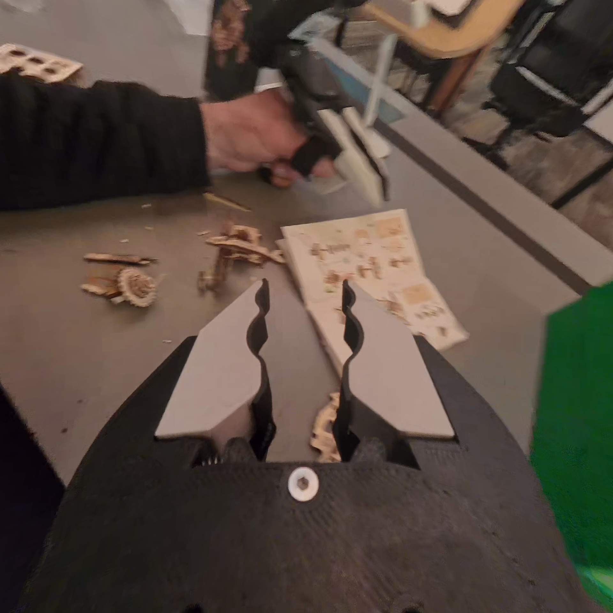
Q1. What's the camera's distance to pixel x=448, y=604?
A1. 0.037 metres.

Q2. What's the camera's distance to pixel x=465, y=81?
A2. 2.003 metres.

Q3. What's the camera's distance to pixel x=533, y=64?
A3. 1.468 metres.

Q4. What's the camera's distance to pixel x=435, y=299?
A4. 0.305 metres.

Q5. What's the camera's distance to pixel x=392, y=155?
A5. 0.444 metres.

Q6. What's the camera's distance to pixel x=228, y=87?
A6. 0.342 metres.

